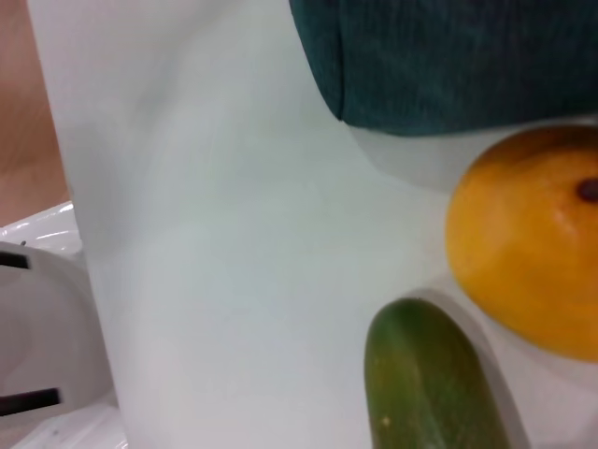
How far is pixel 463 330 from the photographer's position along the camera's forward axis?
0.203 meters

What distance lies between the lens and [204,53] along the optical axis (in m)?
0.249

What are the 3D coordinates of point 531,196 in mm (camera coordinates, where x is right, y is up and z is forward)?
(57, 7, 144)

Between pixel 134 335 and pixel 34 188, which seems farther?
pixel 34 188

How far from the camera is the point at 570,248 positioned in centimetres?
13.8

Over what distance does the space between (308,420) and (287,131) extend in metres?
0.115

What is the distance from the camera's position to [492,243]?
15.9cm

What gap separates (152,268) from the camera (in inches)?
9.87

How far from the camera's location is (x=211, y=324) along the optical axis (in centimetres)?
23.7

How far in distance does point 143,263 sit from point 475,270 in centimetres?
14.8

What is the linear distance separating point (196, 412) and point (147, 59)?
0.519 feet

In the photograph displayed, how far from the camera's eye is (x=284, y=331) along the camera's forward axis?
225 mm

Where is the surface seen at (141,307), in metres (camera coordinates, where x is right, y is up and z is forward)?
(-0.072, -0.036, 0.251)

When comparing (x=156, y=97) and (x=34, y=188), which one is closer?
(x=156, y=97)

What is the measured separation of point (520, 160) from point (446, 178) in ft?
0.184

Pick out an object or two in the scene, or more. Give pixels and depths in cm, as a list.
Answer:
- cucumber (430,375): 17.1 cm

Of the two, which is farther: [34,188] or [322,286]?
[34,188]

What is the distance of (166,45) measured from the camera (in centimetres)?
25.7
